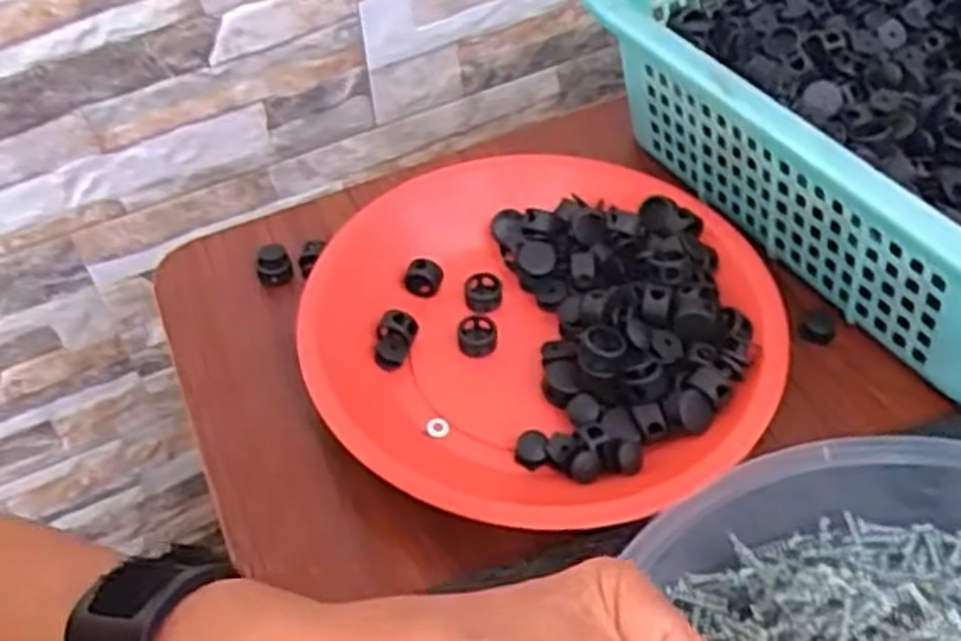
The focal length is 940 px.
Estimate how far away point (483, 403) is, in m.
0.389
